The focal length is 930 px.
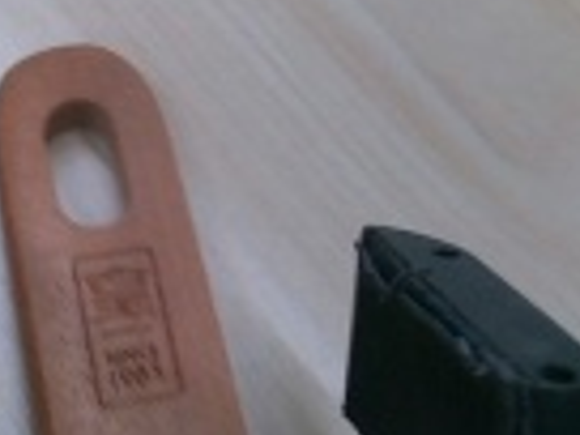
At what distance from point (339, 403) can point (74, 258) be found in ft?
0.129

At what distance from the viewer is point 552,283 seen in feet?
0.458

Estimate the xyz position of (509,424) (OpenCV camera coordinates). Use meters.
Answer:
(0.016, 0.016, 0.076)

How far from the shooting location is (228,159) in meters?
0.137

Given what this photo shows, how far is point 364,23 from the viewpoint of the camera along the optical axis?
153 millimetres

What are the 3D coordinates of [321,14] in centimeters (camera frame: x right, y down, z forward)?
(0.4, -3.2, 15.2)

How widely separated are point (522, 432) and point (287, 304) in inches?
2.21

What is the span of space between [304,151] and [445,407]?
63 millimetres

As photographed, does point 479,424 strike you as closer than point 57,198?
Yes

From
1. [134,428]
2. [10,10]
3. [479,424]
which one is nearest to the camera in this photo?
[479,424]

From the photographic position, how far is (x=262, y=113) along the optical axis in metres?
0.142

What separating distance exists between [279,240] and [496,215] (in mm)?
32

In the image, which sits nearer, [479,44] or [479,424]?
[479,424]

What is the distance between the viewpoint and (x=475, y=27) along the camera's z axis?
158 millimetres

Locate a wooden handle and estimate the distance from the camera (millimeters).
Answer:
(125,411), 114 millimeters

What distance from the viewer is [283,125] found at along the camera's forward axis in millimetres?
142

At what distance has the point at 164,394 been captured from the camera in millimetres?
116

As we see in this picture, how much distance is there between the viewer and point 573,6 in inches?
6.45
